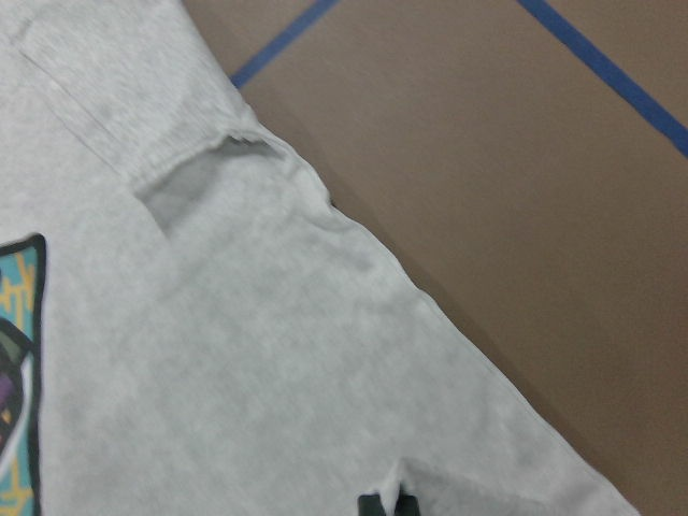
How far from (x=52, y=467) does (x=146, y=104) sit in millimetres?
217

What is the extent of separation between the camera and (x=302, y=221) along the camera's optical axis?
0.887 ft

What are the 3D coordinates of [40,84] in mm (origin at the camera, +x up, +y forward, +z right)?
(113, 326, -201)

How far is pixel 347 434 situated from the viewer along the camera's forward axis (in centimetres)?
24.8

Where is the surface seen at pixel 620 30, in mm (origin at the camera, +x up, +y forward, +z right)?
(114, 249, 139)

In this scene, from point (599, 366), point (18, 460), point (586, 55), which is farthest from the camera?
point (18, 460)

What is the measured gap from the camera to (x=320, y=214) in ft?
0.881

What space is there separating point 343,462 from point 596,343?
133 mm

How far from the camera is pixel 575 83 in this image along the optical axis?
0.250m

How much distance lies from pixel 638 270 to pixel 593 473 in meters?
0.093

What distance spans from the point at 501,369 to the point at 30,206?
294mm

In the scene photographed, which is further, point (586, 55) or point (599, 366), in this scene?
point (586, 55)

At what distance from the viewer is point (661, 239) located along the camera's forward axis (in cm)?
23.0

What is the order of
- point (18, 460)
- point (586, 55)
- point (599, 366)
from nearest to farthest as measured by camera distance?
point (599, 366)
point (586, 55)
point (18, 460)

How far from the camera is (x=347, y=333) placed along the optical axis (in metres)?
0.255

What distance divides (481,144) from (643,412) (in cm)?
14.6

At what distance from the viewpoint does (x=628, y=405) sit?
22.2 centimetres

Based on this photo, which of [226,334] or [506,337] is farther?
[226,334]

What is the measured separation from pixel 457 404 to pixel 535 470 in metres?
0.043

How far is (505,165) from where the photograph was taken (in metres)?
0.251

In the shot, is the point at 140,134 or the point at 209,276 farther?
the point at 140,134

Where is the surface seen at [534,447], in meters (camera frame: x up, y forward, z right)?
(-0.086, 0.224, 0.085)

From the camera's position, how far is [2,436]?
0.287 meters
